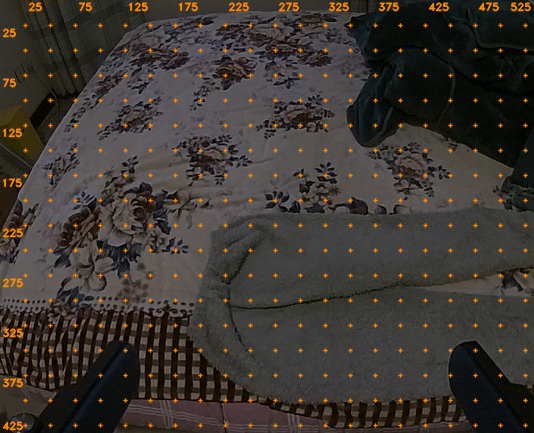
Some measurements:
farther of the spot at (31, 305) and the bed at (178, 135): bed at (178, 135)
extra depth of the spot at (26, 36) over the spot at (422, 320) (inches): 53.5
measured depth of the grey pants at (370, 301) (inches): 29.2
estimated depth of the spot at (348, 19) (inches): 63.3
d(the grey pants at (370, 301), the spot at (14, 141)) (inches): 80.7
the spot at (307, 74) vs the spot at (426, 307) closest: spot at (426, 307)
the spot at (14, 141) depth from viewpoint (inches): 70.0
